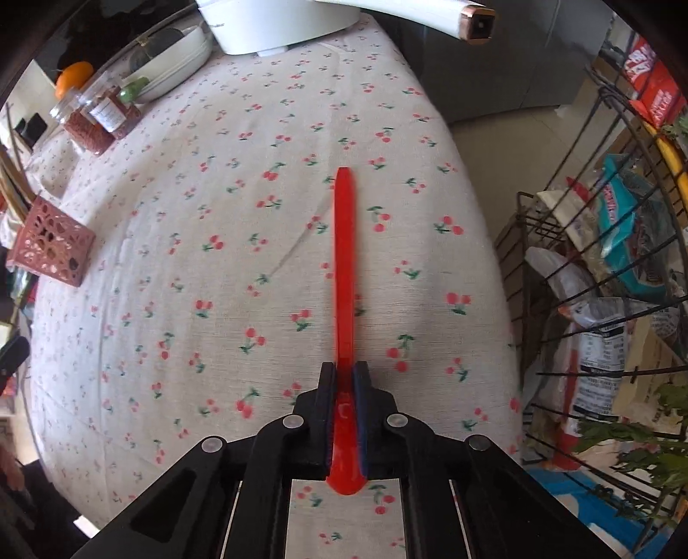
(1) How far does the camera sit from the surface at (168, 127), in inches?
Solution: 8.3 inches
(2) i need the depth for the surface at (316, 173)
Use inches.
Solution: 6.4 inches
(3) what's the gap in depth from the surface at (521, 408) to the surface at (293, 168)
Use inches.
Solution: 1.9 inches
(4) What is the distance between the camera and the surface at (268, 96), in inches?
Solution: 7.8 inches
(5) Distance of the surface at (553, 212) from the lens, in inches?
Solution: 7.2 inches
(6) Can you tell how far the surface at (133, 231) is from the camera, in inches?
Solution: 7.0 inches
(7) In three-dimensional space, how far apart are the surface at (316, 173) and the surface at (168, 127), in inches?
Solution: 9.2 inches
